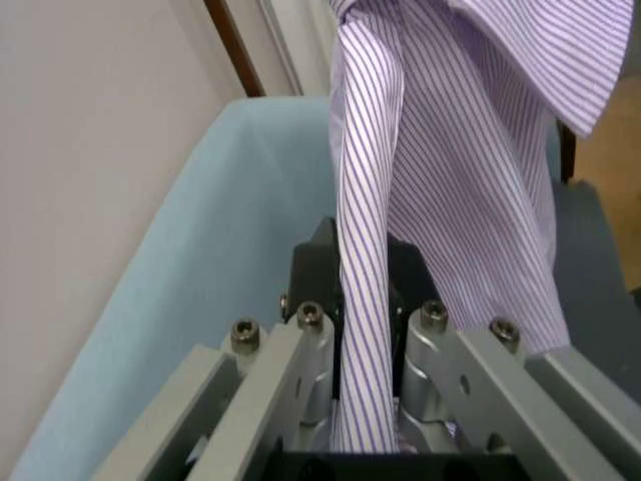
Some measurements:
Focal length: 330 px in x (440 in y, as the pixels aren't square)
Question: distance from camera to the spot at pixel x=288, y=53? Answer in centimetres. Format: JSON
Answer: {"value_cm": 117.2}

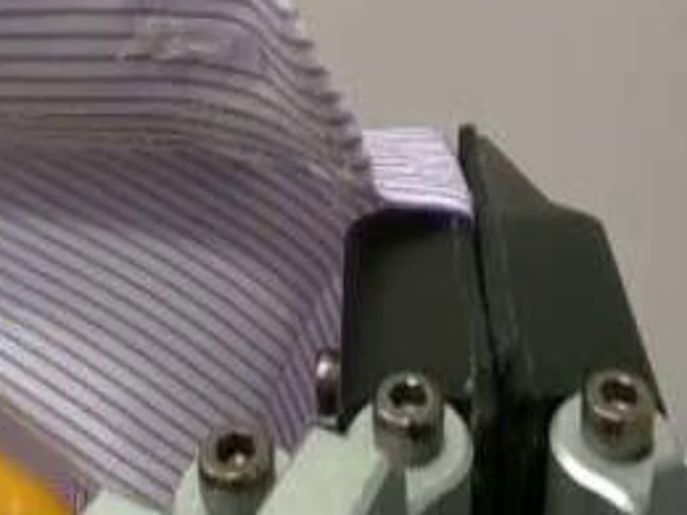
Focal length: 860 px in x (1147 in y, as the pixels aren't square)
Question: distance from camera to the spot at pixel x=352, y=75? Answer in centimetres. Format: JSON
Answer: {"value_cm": 58.7}

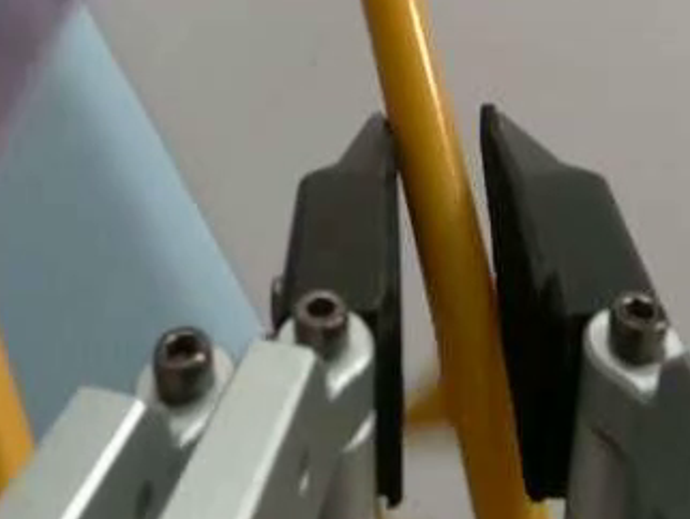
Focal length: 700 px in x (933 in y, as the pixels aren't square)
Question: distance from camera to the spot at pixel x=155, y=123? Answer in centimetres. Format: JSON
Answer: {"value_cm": 70.9}

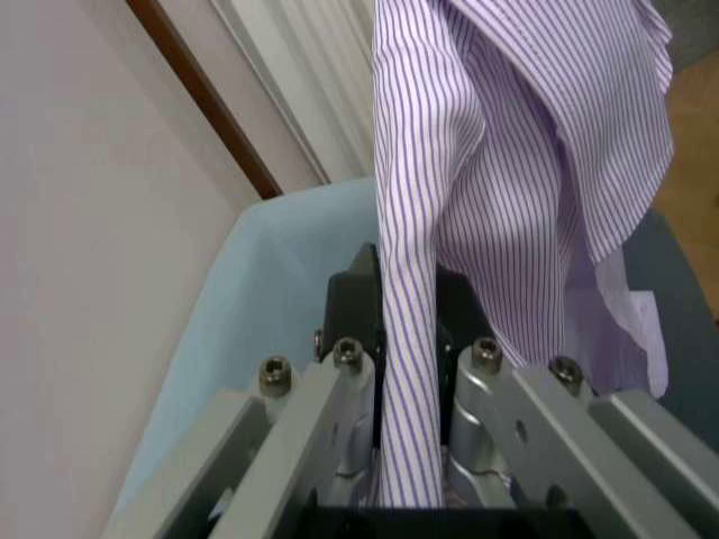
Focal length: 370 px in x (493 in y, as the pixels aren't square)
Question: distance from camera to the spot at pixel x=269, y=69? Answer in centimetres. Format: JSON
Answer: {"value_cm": 110.7}

